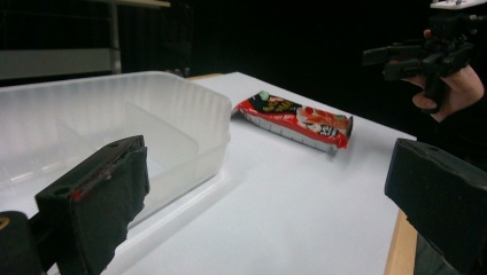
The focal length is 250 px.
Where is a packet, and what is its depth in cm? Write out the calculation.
Position in the image: (318, 128)
Endpoints: (237, 104), (349, 137)
Size in the image = sqrt((349 - 237)^2 + (137 - 104)^2) = 117 px
Physical size: about 19.9 cm
Depth = focal length * physical size / size in the image = 250 * 19.9 / 117 = 42.5 cm
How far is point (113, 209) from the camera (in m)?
0.07
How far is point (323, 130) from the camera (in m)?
0.41
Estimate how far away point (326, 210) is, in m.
0.29
